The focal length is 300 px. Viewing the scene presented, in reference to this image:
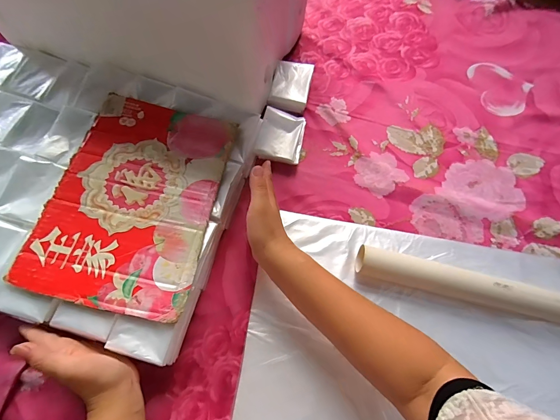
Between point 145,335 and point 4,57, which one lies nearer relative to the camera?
point 145,335

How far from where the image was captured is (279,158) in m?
0.464

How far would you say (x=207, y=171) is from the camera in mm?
399

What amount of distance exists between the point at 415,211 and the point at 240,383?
0.344m

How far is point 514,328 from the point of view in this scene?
385 millimetres

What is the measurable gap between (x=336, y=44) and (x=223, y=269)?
18.84 inches

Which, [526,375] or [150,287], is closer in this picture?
[150,287]

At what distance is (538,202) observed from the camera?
1.555 ft

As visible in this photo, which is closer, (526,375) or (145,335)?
(145,335)

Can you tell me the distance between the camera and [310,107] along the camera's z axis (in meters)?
0.525

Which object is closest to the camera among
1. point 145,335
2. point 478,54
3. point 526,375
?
point 145,335

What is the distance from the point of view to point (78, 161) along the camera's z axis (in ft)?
1.276

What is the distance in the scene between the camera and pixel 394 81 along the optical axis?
1.838 ft

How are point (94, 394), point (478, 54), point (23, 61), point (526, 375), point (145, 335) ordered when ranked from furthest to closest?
point (478, 54) → point (23, 61) → point (526, 375) → point (145, 335) → point (94, 394)

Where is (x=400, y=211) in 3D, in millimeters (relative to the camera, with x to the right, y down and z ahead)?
(183, 4, 458)

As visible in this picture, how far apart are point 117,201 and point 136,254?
0.078m

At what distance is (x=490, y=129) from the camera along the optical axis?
527mm

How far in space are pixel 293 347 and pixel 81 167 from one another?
35.7 cm

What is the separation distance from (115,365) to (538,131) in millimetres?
723

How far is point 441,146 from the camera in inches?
19.97

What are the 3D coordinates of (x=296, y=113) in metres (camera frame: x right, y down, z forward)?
(0.027, -0.163, 0.511)

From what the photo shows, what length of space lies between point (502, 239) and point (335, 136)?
29.9 centimetres

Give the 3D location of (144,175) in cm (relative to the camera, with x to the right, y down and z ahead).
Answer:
(-17.7, -4.5, 38.9)
